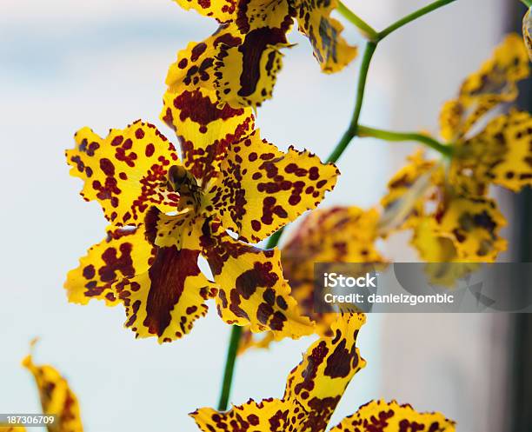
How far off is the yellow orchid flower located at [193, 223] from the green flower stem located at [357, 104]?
About 5.0 centimetres.
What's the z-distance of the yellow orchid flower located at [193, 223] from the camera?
About 24.5 centimetres.
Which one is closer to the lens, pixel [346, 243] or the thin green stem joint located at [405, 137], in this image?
The thin green stem joint located at [405, 137].
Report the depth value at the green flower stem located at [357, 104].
About 25.2 centimetres.
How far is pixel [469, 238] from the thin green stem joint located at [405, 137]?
About 4.2 centimetres.
